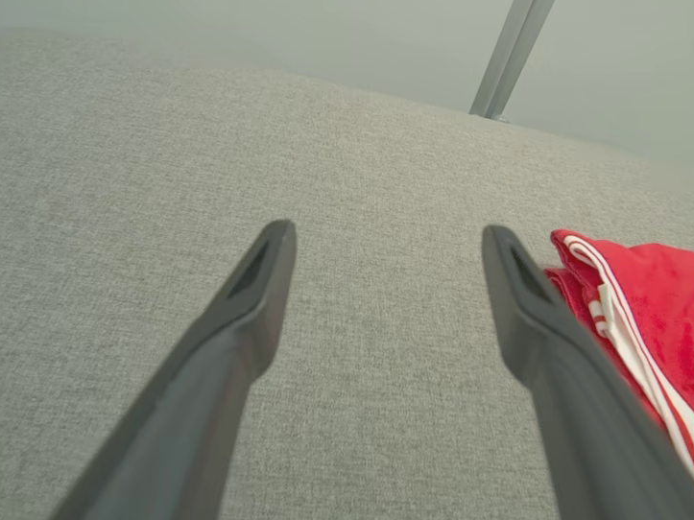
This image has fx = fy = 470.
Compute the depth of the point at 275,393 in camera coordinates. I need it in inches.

It's about 7.9 in away.

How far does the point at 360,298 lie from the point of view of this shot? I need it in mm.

It's about 242 mm away.

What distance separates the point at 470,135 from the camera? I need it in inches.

16.3 in.

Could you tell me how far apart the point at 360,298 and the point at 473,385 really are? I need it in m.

Looks like 0.068 m.

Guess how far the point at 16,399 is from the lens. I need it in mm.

It's roughly 182 mm from the lens.

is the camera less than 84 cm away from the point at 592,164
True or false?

true

